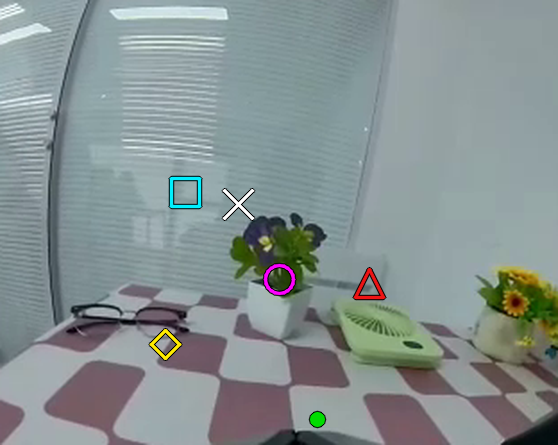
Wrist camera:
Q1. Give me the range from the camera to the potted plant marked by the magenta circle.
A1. about 30.3cm

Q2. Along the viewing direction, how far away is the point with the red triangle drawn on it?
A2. about 85.2cm

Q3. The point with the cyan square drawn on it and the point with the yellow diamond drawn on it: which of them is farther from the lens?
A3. the point with the cyan square drawn on it

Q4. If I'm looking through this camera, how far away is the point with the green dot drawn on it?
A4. about 17.6cm

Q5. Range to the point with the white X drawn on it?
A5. about 89.8cm

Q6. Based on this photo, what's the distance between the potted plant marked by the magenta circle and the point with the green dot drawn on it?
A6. about 16.0cm

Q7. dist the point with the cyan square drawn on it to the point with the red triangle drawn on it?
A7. about 67.6cm

